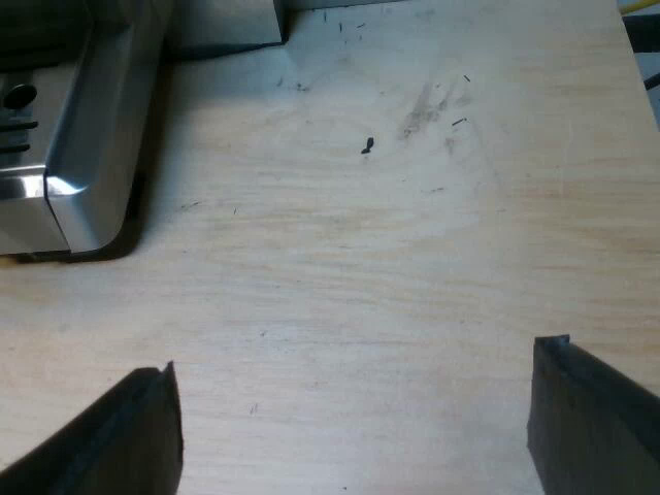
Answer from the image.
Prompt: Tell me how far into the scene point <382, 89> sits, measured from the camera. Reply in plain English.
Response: About 39.8 centimeters.

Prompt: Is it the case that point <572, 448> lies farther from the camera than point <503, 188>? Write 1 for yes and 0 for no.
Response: 0

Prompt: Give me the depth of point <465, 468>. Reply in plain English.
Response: Approximately 26.8 centimeters.

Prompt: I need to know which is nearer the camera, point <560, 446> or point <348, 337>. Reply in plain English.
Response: Point <560, 446> is closer.

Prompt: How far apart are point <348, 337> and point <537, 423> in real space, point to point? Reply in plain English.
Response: 20.1 centimeters

